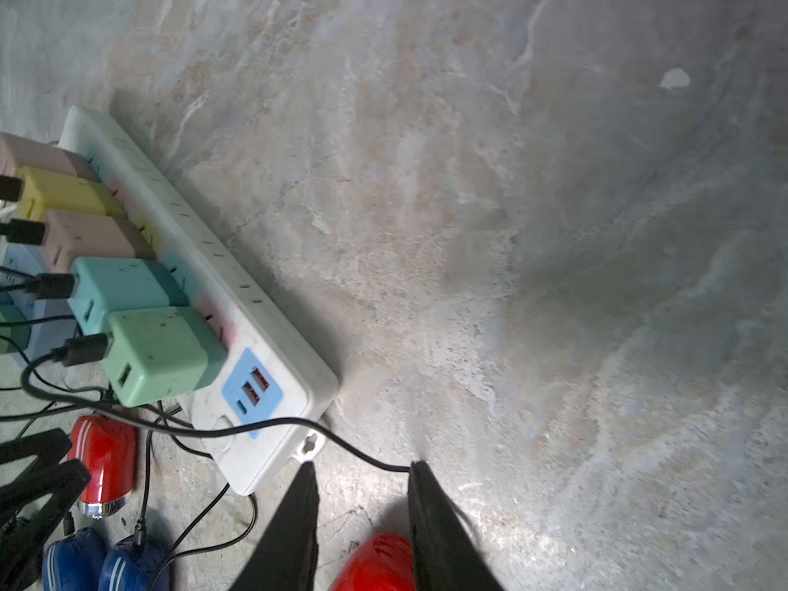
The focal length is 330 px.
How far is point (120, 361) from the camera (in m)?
0.155
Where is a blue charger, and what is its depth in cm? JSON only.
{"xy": [21, 257], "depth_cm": 30.3}
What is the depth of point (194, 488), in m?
0.237
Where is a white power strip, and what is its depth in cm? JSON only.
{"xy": [275, 380], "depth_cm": 17.1}
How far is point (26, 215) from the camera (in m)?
0.195
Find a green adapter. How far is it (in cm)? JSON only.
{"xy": [166, 355], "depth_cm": 16.0}
